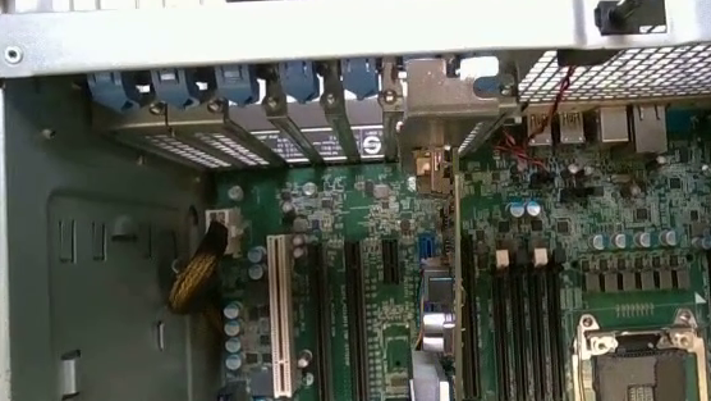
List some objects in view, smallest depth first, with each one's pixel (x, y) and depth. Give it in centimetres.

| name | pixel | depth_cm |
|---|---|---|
| blue plastic clip | [117, 91] | 16.2 |
| blue plastic clip | [174, 87] | 16.3 |
| blue plastic clip | [299, 80] | 16.3 |
| blue plastic clip | [238, 83] | 16.3 |
| blue plastic clip | [359, 76] | 16.5 |
| white expansion slot | [279, 260] | 27.0 |
| black expansion slot | [389, 246] | 27.4 |
| black memory slot | [469, 315] | 27.9 |

